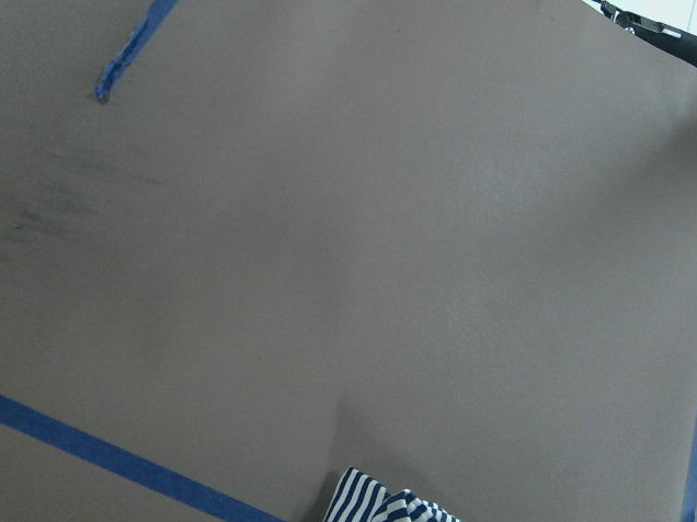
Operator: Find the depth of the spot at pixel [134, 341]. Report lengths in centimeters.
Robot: ~23.5 cm
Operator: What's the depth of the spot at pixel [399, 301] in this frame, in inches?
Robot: ~10.9 in
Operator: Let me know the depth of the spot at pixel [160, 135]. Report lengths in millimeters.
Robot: ~264 mm
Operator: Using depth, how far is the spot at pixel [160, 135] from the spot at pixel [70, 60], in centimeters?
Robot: ~5.9 cm
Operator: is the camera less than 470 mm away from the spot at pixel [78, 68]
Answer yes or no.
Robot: Yes
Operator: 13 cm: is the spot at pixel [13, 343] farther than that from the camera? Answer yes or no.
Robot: Yes
